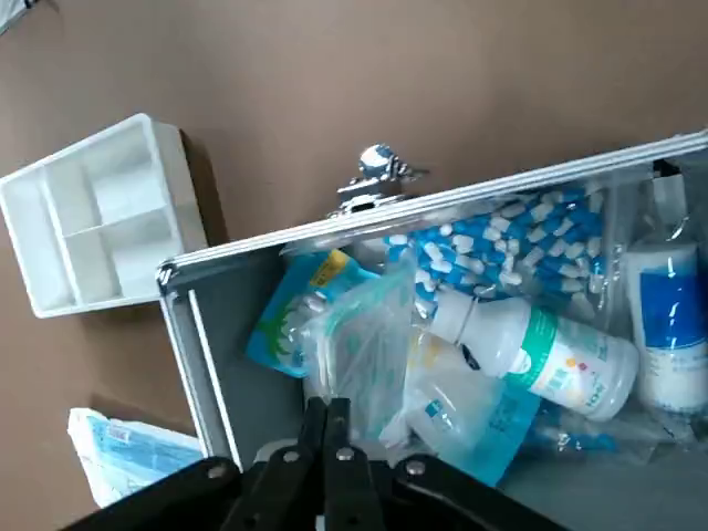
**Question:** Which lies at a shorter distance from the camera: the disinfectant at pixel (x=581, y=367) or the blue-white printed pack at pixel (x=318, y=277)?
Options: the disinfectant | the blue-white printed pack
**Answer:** the disinfectant

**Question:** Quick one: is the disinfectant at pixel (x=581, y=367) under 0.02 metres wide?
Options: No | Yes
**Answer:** No

